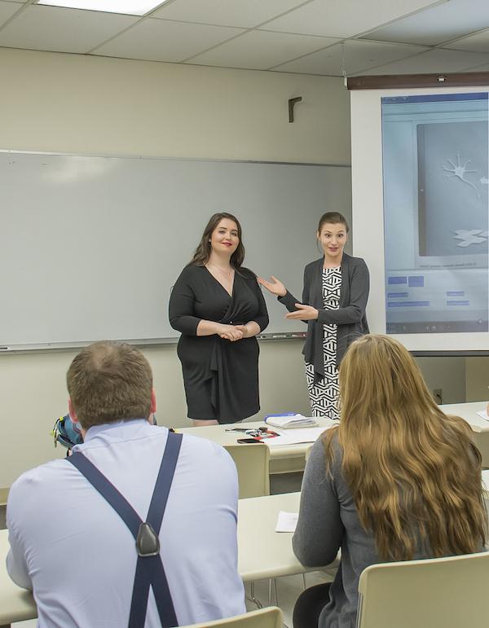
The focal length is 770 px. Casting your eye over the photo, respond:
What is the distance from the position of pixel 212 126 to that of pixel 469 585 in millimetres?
4355

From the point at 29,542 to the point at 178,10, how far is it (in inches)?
139

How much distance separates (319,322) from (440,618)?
3.01 meters

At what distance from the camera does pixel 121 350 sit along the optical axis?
1747 millimetres

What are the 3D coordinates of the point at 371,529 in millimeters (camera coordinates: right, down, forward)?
(300, 510, 1823)

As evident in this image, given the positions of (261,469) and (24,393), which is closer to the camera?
(261,469)

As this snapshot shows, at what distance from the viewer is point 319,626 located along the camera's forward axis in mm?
2016

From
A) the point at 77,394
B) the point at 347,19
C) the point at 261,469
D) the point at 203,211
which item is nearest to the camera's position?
the point at 77,394

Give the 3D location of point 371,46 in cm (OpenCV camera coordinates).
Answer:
(85, -180, 516)

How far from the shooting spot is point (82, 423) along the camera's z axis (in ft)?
5.53

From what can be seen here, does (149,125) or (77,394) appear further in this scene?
(149,125)

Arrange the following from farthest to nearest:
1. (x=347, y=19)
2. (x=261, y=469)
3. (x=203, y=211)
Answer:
1. (x=203, y=211)
2. (x=347, y=19)
3. (x=261, y=469)

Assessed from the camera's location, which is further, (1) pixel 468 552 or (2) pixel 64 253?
(2) pixel 64 253

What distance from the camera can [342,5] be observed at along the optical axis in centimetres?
430

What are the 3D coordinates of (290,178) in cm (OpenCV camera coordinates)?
(35, -102, 583)

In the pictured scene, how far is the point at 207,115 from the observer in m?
5.55

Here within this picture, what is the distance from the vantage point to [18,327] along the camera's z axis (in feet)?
16.4

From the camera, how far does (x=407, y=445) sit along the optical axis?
1.84 metres

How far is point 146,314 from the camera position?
5.38 m

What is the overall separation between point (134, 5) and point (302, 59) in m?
1.59

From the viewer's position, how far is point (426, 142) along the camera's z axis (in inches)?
199

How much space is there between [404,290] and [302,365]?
47.5 inches

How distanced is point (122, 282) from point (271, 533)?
332 centimetres
